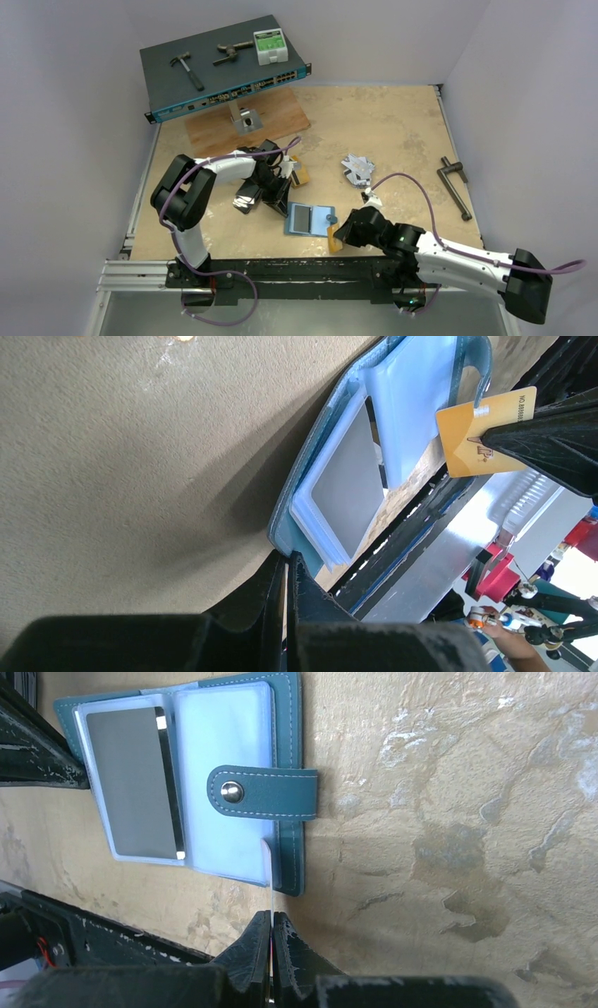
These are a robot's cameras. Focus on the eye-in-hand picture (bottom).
Sideways adjustment for the card @ x=271, y=883? (Unit: centimeters)
-> 0.1 centimetres left
Sideways adjustment for the snap strap @ x=261, y=792? (Unit: centimeters)
-> 0.5 centimetres left
Distance the end effector must still advance to come level with the card @ x=271, y=883?
A) 0.5 centimetres B) 1.5 centimetres C) 0.8 centimetres D) 2.6 centimetres
-> D
